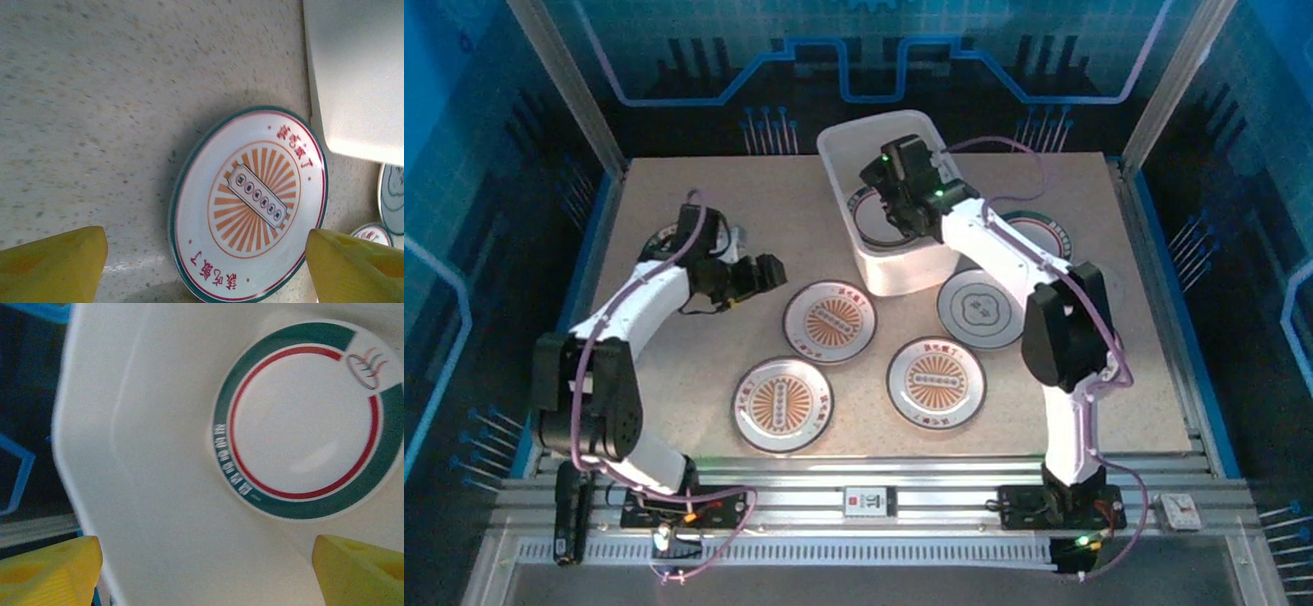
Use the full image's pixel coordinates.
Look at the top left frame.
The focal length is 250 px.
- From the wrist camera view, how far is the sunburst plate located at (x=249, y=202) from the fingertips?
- From the fingertips, the distance to the sunburst plate located at (x=249, y=202) comes to 13.9 cm.
